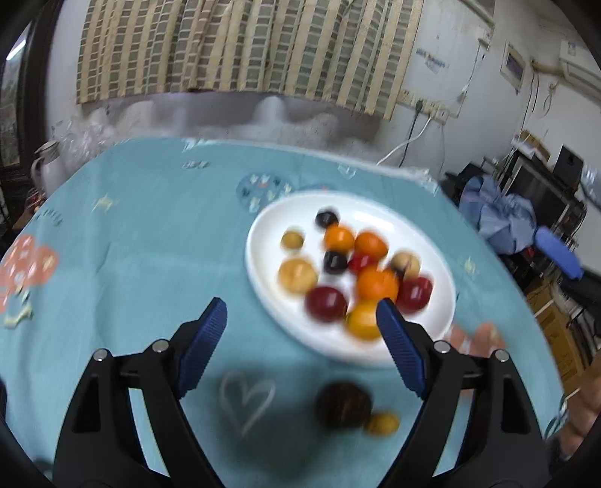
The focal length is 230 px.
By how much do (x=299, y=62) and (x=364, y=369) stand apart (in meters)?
0.903

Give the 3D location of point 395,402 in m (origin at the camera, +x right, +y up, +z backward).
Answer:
(0.085, -0.147, -0.154)

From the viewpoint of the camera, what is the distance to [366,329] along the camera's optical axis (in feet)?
0.583

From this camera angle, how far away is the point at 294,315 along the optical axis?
0.647ft

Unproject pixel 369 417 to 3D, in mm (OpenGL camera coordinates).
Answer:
(52, -137, -130)

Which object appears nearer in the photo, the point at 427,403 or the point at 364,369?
the point at 427,403

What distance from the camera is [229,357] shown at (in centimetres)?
16.6

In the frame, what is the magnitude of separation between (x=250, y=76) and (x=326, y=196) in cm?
64.7

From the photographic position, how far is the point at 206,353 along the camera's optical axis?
0.082 m

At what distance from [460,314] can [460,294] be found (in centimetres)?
3.7

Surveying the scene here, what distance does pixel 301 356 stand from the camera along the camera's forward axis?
0.593ft

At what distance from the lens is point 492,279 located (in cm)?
30.5

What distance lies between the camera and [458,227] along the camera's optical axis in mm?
412

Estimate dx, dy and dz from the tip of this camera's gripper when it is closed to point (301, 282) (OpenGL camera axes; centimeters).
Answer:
(0.1, -0.5, -7.6)

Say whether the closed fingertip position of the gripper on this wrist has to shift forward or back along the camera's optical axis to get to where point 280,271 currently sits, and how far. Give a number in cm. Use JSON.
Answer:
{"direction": "forward", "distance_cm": 8.3}

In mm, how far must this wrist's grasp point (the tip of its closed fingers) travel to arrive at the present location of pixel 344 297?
75

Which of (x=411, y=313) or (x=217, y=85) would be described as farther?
(x=217, y=85)

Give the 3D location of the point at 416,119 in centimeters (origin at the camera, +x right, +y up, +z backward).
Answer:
(57.5, 59.0, -92.8)

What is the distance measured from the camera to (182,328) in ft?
0.261

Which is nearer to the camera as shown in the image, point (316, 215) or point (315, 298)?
point (315, 298)

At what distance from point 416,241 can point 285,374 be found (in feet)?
0.839

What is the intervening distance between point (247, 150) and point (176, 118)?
0.634 m

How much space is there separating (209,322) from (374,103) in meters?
0.960

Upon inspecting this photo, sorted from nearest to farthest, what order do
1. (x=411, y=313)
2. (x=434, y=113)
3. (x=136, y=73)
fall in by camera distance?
(x=411, y=313) → (x=136, y=73) → (x=434, y=113)

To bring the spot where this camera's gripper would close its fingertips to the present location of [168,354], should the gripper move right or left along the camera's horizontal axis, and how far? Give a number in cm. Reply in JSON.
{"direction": "left", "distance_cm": 4.7}

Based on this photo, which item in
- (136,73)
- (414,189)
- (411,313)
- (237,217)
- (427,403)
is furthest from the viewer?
(136,73)

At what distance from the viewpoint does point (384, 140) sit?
39.28 inches
